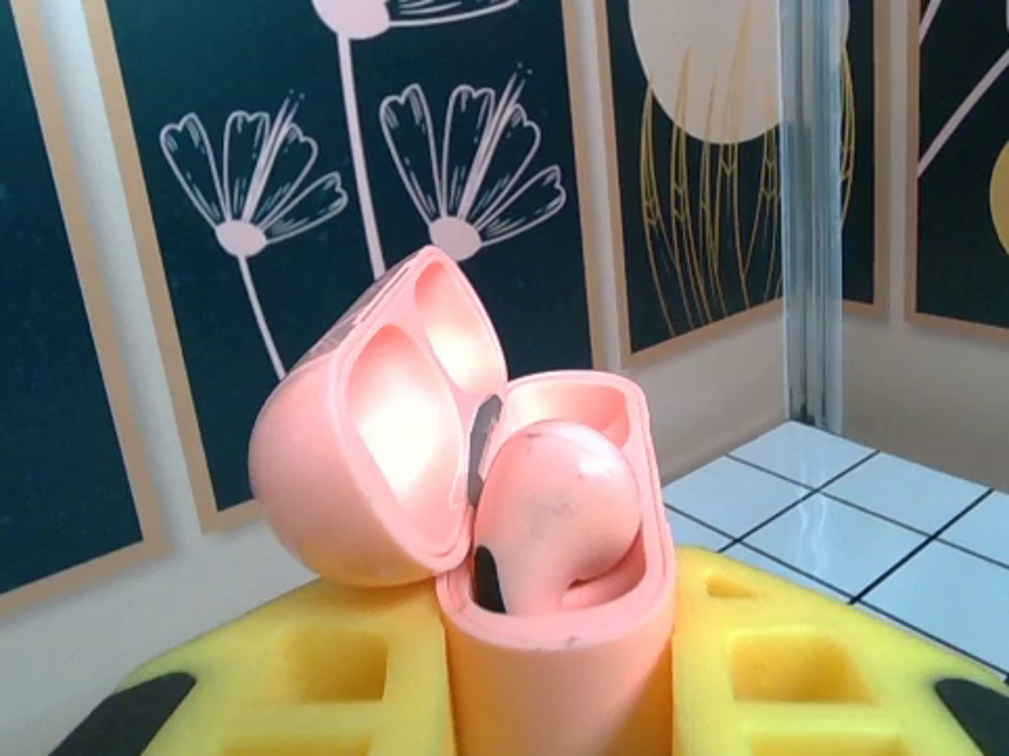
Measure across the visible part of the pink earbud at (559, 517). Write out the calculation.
Real span ~ 1.5 cm
Edges: (477, 517), (638, 517)
Span in the image = 638 - 477 = 161 px
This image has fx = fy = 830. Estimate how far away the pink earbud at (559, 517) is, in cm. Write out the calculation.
Distance from the camera = focal length * real span / span in the image = 830 * 1.5 / 161 = 7.7 cm
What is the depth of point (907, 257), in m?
0.758
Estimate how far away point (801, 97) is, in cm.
77.8
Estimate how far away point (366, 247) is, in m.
0.544
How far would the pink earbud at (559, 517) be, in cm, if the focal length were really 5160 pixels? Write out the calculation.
Distance from the camera = focal length * real span / span in the image = 5160 * 1.5 / 161 = 48.1 cm
